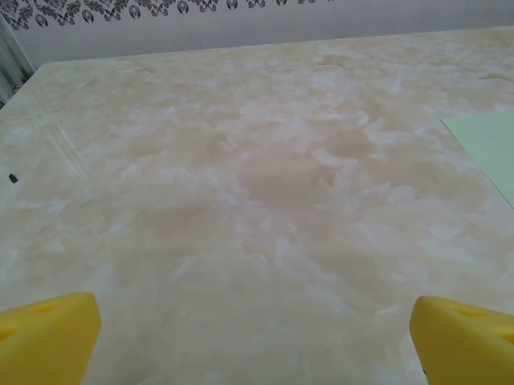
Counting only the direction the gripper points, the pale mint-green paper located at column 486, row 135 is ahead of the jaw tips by 17.6 cm.
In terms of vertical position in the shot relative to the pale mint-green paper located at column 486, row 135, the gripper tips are further down.
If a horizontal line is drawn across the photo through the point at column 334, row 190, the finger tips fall below it.
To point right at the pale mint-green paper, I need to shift 18.4 cm to the right and 0.5 cm up.
